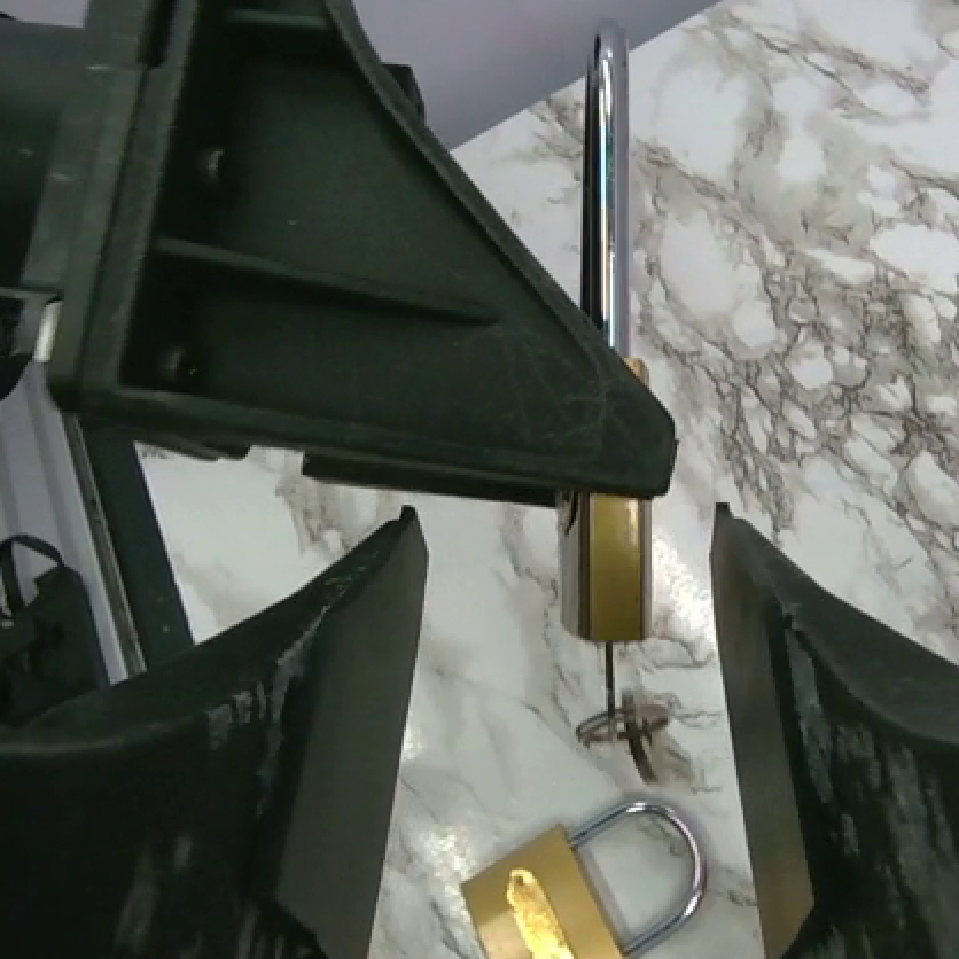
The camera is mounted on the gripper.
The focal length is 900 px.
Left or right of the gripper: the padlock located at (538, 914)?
left
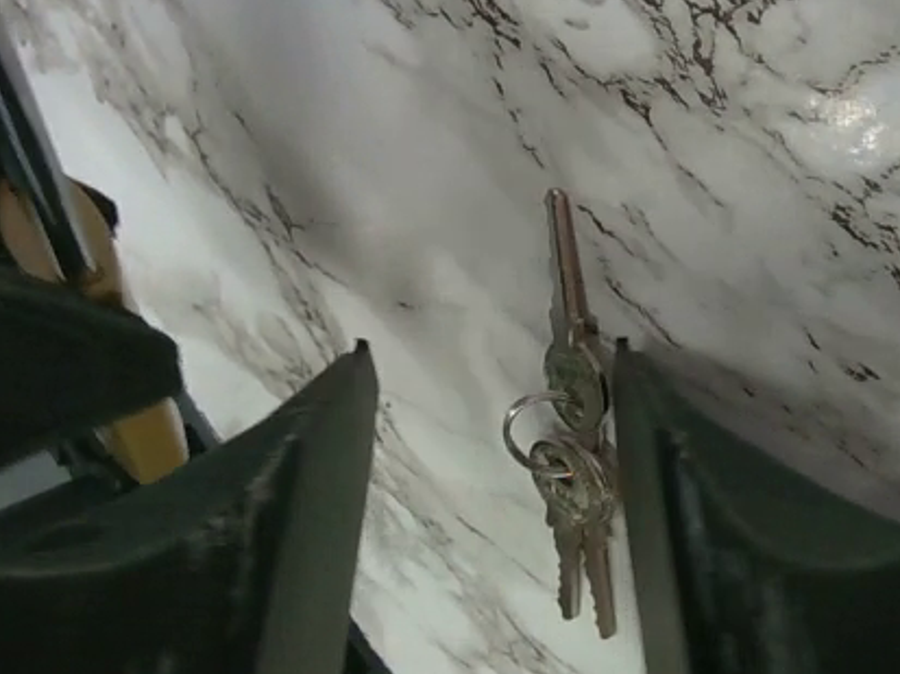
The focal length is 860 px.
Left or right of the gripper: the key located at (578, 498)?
right
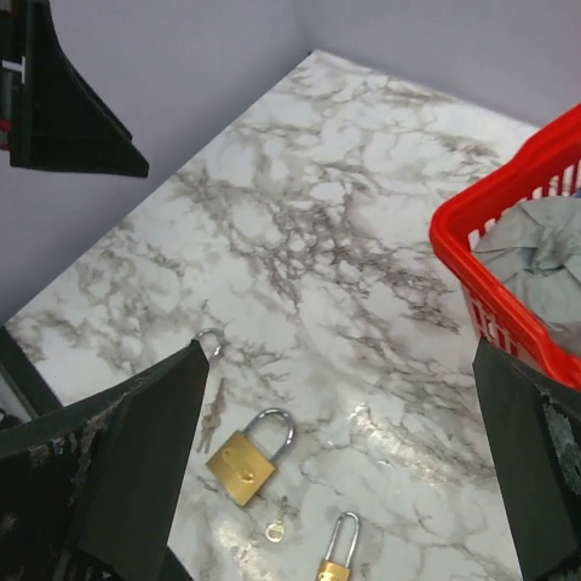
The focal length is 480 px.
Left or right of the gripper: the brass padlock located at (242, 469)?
left
